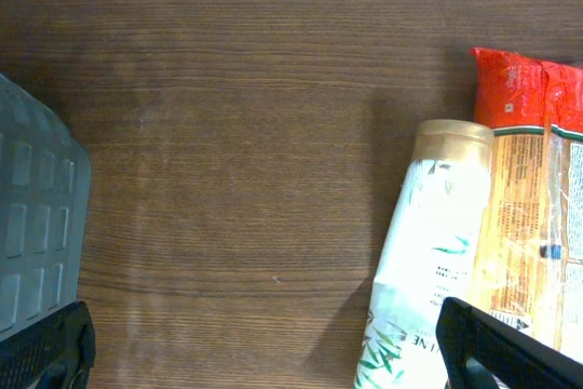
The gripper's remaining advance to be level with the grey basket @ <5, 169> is 8.7 cm.
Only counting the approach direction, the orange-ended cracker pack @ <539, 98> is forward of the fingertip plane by 16.3 cm.
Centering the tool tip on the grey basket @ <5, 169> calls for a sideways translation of 12.7 cm to the left.
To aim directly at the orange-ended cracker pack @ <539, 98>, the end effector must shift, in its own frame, up.
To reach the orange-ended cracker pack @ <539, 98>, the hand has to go right.
